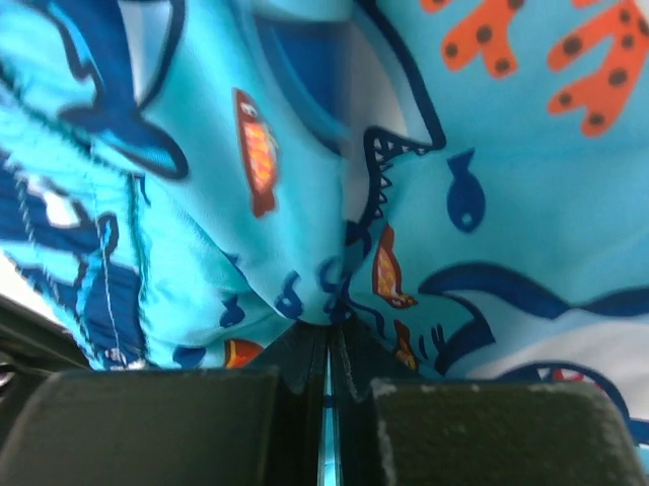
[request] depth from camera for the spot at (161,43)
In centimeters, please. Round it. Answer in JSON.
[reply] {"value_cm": 9}
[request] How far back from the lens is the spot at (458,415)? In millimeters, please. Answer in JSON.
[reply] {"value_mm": 31}
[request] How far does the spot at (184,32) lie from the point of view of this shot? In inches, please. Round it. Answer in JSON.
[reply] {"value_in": 3}
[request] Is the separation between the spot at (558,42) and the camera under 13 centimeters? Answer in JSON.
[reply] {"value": true}
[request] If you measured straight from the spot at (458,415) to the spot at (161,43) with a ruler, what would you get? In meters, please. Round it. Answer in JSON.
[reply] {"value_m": 0.09}
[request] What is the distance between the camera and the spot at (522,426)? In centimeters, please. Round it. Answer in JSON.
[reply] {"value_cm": 3}
